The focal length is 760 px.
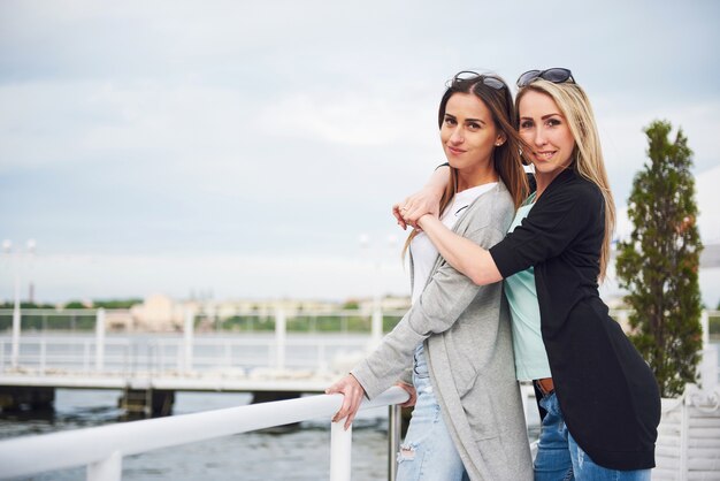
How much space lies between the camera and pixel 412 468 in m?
1.71

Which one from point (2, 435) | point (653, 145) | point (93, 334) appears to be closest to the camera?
point (653, 145)

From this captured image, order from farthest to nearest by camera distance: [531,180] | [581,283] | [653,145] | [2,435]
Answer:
[2,435]
[653,145]
[531,180]
[581,283]

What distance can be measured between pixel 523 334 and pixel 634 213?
406cm

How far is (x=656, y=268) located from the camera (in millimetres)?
5309

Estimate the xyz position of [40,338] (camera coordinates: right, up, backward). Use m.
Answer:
(-7.17, -2.21, -17.12)

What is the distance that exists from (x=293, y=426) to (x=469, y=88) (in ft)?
52.6

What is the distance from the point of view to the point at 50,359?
1852cm

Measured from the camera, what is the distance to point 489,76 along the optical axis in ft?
6.18

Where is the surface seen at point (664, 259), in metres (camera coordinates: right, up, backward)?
(2.10, -0.13, -5.25)

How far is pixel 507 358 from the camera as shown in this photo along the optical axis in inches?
69.2

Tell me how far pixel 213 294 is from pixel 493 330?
52649 mm

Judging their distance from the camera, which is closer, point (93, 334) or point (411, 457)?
point (411, 457)

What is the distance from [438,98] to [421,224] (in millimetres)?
391

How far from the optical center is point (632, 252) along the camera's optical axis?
5398 mm

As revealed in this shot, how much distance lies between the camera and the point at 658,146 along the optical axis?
546cm

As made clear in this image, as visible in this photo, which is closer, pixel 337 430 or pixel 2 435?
pixel 337 430

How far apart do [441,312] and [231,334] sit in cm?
2172

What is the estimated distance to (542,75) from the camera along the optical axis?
1.84 meters

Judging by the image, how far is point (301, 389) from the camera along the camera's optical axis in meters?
15.2

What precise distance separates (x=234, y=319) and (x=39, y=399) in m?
5.92

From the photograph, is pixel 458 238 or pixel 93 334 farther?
pixel 93 334

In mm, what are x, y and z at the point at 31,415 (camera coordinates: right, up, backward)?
(-7764, -4147, -18016)
